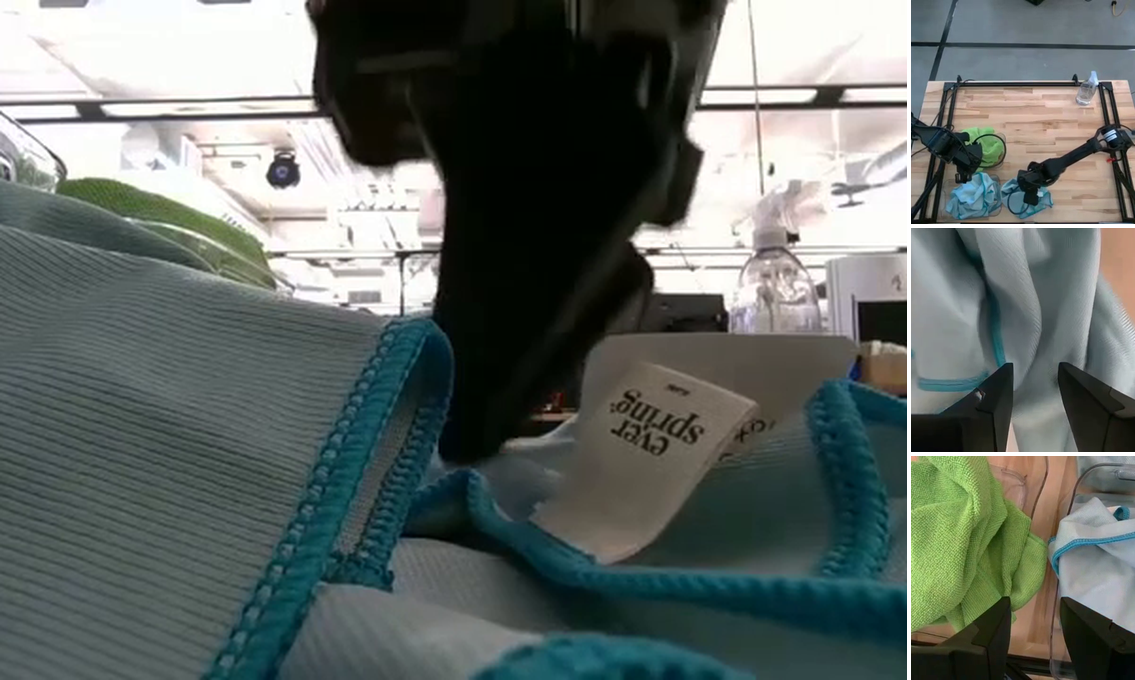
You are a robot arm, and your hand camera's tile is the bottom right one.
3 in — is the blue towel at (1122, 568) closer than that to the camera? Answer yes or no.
No.

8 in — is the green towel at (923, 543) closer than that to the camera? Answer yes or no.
Yes.

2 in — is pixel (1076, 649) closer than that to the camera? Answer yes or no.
No.

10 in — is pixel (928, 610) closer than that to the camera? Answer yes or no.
Yes.

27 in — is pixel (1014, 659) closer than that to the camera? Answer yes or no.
Yes.

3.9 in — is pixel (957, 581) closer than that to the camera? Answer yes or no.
No.

